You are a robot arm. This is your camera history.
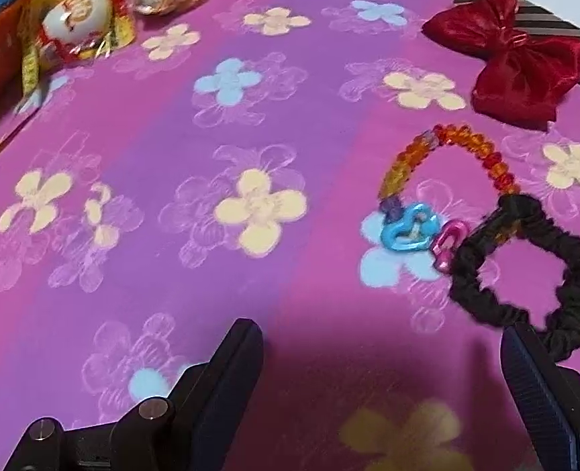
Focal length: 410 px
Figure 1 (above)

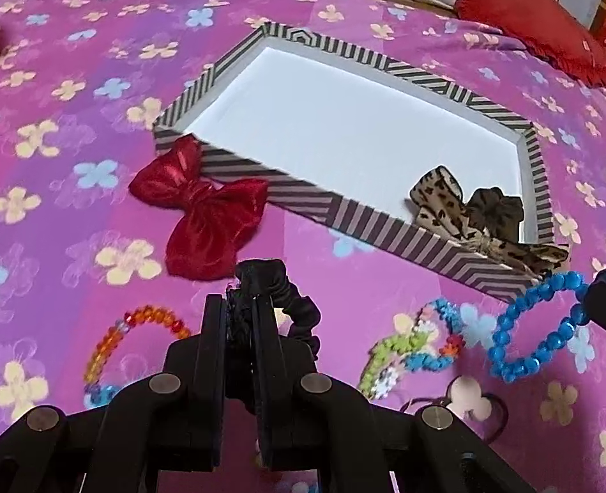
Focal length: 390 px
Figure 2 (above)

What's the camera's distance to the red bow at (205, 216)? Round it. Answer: 10 inches
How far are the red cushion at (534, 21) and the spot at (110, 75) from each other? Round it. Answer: 33 inches
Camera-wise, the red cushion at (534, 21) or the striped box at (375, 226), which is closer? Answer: the striped box
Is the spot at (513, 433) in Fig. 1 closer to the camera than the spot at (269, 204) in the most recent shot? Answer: yes
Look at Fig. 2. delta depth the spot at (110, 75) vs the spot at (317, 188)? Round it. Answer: 4 inches
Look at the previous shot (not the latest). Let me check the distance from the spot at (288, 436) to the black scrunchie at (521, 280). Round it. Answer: 4 inches
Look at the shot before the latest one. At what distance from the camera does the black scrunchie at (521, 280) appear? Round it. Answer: 6 inches
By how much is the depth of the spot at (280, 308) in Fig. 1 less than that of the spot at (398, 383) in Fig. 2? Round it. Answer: 3 inches
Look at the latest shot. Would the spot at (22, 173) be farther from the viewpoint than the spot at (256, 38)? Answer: no
